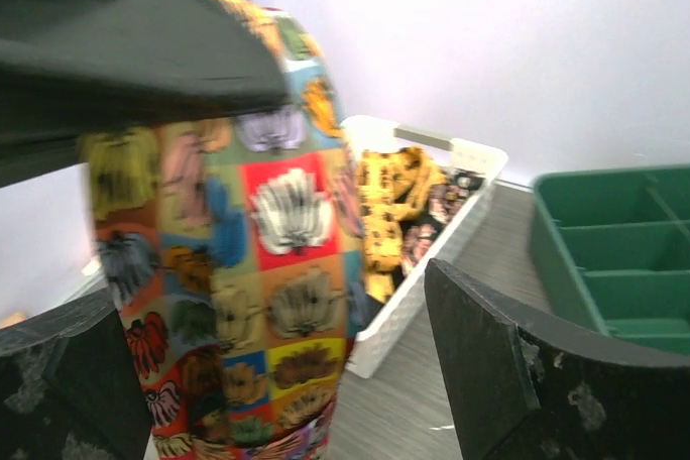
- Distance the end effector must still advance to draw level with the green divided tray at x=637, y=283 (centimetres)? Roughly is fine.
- The forward distance from the fingertips along the tool axis to the green divided tray at x=637, y=283 is 11 cm.
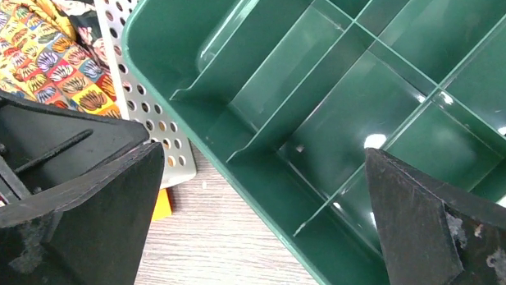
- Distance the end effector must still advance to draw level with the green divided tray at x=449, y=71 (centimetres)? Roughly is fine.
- The forward distance from the fingertips along the tool axis to the green divided tray at x=449, y=71 is 10 cm.
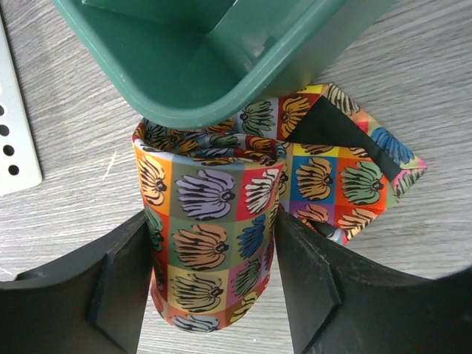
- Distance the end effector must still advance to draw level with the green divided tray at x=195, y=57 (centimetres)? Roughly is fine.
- The forward distance from the fingertips along the tool axis to the green divided tray at x=195, y=57 is 5 cm.
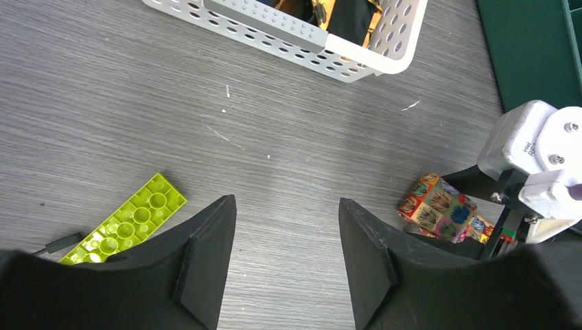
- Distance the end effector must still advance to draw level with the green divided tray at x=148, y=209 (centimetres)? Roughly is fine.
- The forward distance from the fingertips along the tool axis to the green divided tray at x=148, y=209 is 4 cm.
